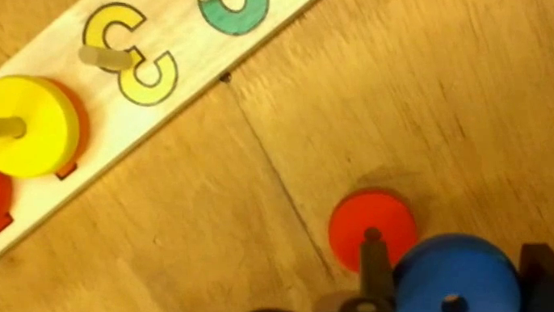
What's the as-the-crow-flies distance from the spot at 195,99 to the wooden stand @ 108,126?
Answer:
~3.5cm.
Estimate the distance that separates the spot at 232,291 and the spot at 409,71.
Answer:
~11.9cm.
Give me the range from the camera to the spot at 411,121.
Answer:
~24.1cm.
